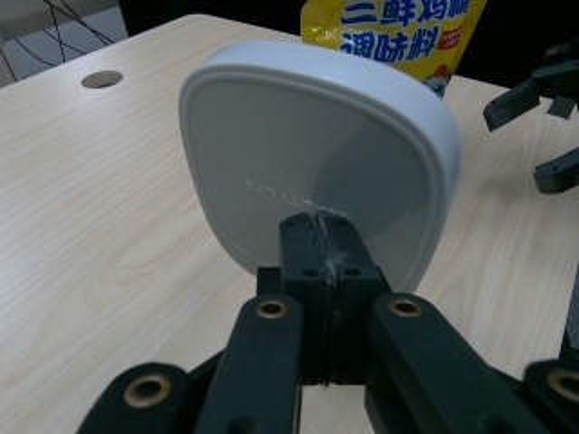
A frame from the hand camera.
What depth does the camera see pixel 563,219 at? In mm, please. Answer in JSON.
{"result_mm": 310}
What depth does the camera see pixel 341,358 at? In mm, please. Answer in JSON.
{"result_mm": 82}
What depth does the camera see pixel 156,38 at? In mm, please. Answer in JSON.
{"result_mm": 580}
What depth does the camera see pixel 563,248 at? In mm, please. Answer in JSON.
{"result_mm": 288}
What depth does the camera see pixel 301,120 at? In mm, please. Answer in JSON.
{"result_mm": 86}
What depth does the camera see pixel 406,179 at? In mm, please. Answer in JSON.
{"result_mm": 100}
